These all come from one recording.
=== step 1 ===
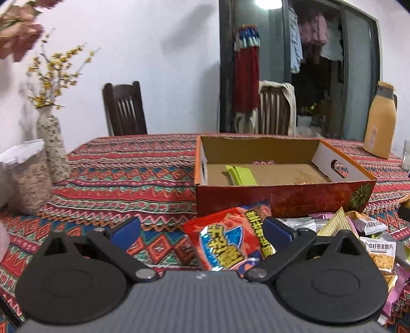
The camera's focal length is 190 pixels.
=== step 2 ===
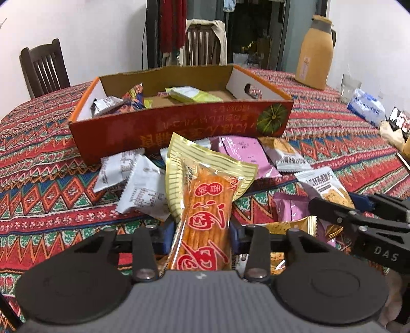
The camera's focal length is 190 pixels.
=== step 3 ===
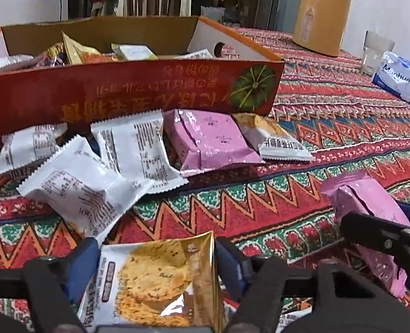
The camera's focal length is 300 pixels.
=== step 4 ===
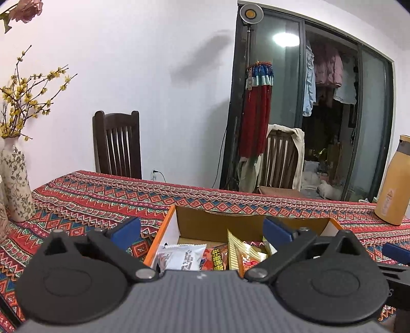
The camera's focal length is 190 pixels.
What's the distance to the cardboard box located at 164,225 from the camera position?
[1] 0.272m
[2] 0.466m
1

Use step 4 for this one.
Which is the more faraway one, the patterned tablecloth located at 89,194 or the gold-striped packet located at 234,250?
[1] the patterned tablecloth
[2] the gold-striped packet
1

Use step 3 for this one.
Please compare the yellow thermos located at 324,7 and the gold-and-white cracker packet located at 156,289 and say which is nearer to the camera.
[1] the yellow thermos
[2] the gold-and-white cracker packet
2

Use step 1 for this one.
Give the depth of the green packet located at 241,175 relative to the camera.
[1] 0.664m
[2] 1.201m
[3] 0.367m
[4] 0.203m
3

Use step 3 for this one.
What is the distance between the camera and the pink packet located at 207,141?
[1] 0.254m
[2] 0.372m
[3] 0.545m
1

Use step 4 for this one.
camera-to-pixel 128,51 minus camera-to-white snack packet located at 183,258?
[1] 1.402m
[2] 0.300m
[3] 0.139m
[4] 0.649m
4

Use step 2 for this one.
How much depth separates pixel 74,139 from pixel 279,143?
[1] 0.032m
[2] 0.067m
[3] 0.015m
2

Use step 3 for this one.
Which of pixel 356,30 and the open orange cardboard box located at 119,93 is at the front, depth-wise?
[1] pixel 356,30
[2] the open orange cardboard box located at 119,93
2

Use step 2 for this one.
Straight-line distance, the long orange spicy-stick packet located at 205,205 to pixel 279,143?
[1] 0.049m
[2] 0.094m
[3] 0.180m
3

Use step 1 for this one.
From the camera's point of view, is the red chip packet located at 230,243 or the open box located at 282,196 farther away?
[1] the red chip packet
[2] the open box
2

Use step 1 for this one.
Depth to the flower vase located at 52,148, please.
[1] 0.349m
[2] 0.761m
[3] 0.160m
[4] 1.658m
1

